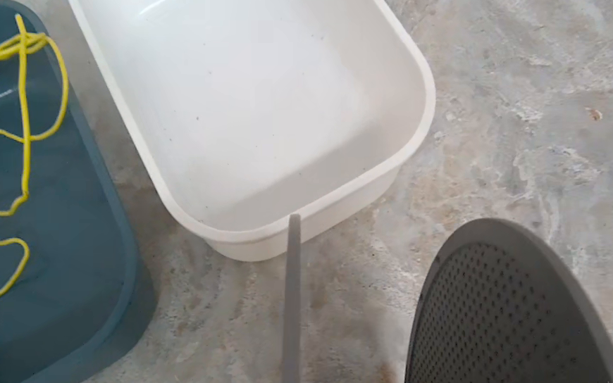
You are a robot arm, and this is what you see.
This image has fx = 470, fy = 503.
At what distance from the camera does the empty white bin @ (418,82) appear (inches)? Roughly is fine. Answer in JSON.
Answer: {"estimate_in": 11}
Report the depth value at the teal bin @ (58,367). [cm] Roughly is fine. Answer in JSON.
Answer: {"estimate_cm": 22}
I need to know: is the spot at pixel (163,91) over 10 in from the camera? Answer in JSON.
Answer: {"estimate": true}
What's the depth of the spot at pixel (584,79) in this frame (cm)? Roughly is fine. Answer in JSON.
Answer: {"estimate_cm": 36}
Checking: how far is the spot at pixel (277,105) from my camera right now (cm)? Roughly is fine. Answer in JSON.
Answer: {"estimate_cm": 35}
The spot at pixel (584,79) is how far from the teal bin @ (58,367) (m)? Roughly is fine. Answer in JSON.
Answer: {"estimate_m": 0.37}
